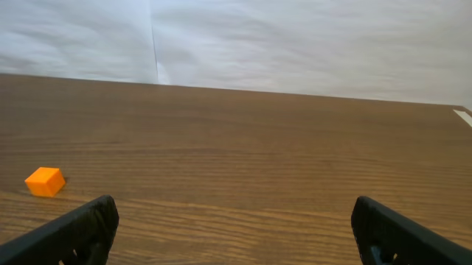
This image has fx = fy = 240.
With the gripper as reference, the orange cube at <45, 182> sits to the left.
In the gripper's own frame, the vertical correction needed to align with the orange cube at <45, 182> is 12.0 cm down.
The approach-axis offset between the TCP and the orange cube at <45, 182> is 15.7 cm.
